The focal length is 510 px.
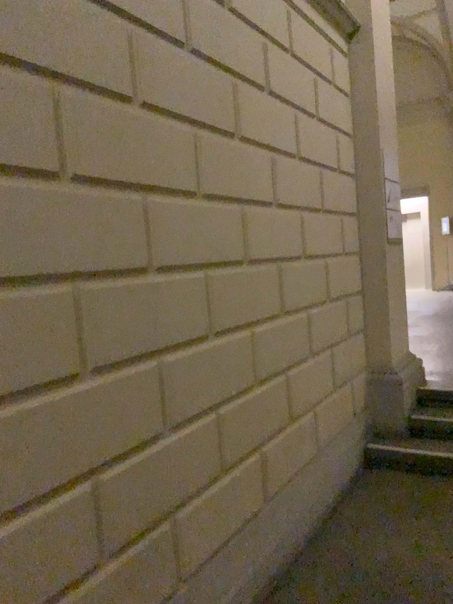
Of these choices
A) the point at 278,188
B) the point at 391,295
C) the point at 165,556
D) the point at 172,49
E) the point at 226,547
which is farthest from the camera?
the point at 391,295

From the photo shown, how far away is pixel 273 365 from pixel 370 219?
169cm

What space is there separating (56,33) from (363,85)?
114 inches

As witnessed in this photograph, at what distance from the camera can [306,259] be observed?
2.86 m

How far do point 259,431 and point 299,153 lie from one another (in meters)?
1.53

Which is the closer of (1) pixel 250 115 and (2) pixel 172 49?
(2) pixel 172 49

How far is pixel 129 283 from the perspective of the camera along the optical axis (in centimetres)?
161

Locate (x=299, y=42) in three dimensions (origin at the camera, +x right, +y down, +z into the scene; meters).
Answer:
(0.42, -1.44, 2.88)

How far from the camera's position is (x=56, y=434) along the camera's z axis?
52.4 inches

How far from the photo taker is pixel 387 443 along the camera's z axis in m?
3.60

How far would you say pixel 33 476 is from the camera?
1.27 m

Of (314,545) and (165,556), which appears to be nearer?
(165,556)

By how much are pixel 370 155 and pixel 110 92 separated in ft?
8.46

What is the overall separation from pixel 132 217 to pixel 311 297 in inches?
59.8

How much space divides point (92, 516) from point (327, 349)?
196 centimetres

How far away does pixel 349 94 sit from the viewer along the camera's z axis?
3.60m

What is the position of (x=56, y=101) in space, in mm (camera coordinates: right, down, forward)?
(-458, -526, 1371)

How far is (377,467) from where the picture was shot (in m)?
3.49

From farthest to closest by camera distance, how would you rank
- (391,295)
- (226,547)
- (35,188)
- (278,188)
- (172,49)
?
(391,295), (278,188), (226,547), (172,49), (35,188)

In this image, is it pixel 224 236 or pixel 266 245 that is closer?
pixel 224 236

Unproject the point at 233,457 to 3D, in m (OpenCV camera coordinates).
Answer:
(0.03, 0.68, 2.12)

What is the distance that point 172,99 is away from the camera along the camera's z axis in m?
1.84

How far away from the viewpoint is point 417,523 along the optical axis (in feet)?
8.99
